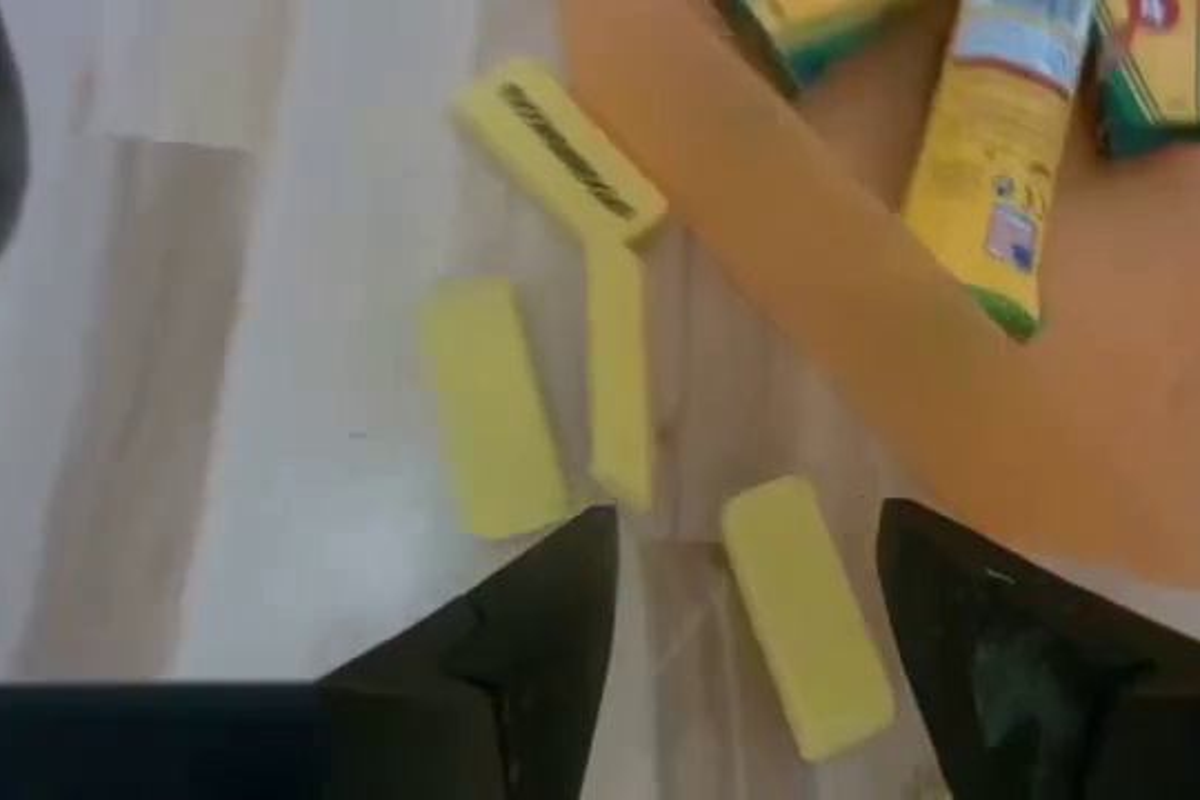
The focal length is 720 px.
### how wide the yellow block seen at (803, 616) is?
0.022 m

### How far does the yellow block seen at (803, 616) extend at its longest?
0.057 m

### In this picture, how far from the camera is the yellow block seen at (803, 616)?
0.151 m

